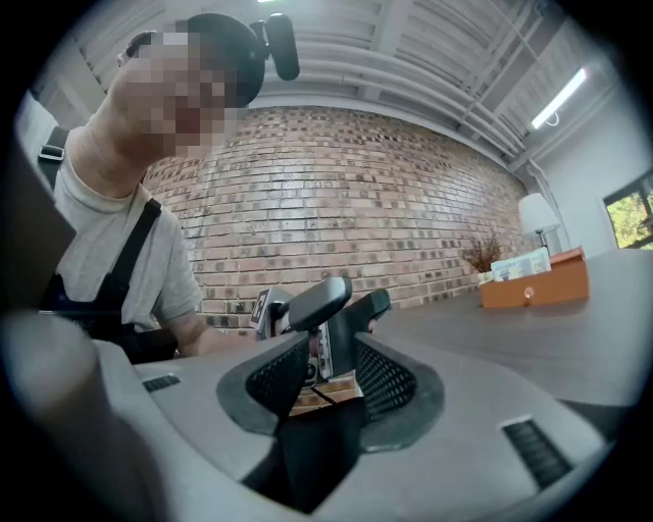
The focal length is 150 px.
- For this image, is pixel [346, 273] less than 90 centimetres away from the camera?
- yes
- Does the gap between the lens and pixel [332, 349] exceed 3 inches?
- yes
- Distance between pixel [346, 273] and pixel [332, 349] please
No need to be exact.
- Around 48 centimetres, point to point.
